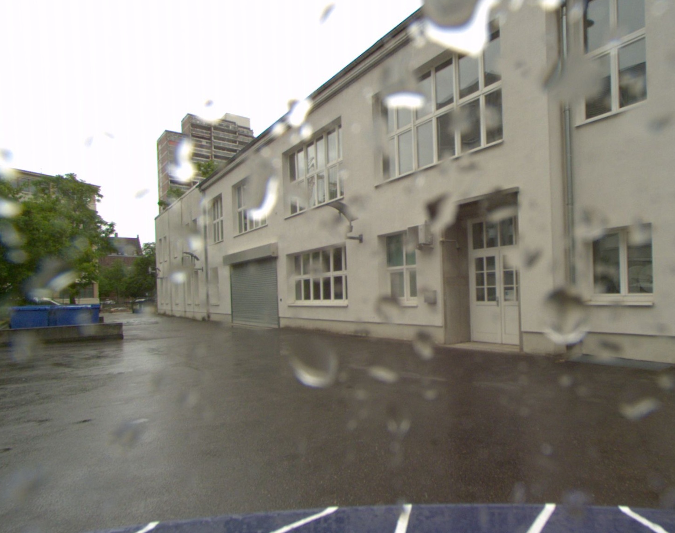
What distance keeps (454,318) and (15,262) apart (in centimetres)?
2089

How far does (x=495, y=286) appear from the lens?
985cm

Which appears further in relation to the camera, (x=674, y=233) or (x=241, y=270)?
(x=241, y=270)

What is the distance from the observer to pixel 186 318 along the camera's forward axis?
3268 centimetres

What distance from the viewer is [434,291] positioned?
420 inches

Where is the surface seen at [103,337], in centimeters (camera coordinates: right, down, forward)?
(-753, 241, 1549)

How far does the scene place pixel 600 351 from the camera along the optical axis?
7.45 metres

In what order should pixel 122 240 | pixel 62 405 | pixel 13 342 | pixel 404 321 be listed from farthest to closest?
1. pixel 122 240
2. pixel 13 342
3. pixel 404 321
4. pixel 62 405

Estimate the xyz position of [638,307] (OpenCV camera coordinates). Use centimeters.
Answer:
(569, 76, 709)

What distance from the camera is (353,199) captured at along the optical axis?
13944mm

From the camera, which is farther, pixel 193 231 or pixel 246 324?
pixel 193 231

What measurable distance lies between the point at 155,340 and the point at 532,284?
14168mm

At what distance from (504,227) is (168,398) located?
9594mm

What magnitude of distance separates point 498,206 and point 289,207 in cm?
1120

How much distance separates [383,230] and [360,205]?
1.49 meters

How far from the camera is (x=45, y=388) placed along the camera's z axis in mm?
9298

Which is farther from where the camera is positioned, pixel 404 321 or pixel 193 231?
pixel 193 231

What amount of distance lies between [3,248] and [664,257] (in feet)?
81.3

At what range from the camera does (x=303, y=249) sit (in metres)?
17.2

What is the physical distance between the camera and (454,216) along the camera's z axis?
10164 millimetres

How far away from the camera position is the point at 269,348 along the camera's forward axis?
1305 centimetres

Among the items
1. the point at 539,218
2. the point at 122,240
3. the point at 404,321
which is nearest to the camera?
the point at 539,218

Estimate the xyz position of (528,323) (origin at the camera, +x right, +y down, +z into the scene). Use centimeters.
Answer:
(400, 118, 820)
